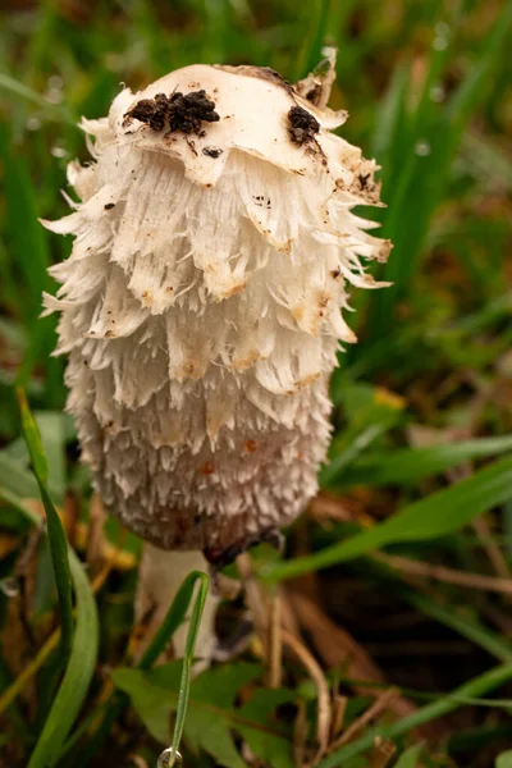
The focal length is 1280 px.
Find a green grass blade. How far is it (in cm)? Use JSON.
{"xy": [51, 525], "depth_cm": 20.8}
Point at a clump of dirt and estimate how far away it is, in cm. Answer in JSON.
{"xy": [176, 112], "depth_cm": 19.0}
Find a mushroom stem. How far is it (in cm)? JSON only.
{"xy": [163, 595], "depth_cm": 25.6}
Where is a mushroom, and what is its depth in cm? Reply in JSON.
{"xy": [208, 304], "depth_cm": 19.5}
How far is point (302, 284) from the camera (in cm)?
19.7
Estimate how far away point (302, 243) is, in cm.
19.7
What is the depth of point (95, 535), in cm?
27.3
